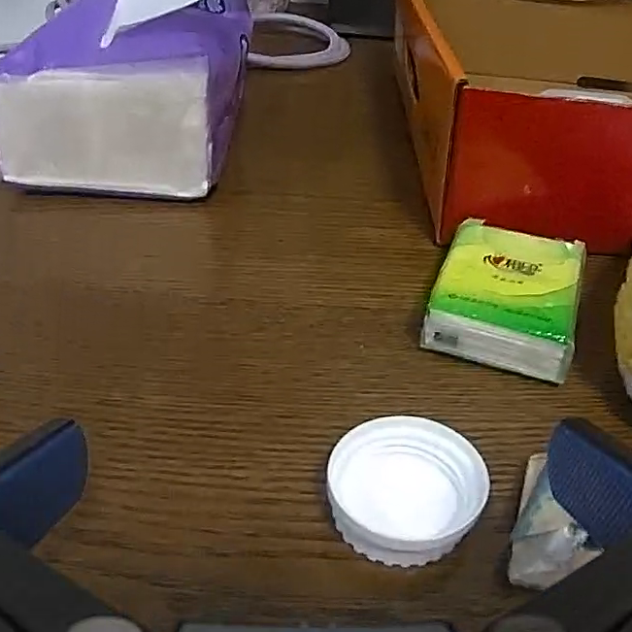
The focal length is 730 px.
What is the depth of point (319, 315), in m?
0.256
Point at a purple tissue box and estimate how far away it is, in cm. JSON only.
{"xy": [125, 110], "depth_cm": 29.2}
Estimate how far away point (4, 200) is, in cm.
31.5
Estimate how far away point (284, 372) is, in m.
0.232
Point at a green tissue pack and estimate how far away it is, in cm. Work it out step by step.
Pixel: (504, 309)
Edge pixels: (433, 283), (576, 316)
Size in pixels = sqrt((576 - 433)**2 + (316 - 283)**2) = 147 px
Actual size ~ 4.9 cm
Distance from the camera = focal length * actual size / size in pixels = 730 * 4.9 / 147 = 24.3 cm
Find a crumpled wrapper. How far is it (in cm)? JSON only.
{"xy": [543, 542], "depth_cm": 16.3}
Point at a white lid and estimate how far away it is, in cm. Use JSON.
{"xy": [409, 488], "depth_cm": 17.3}
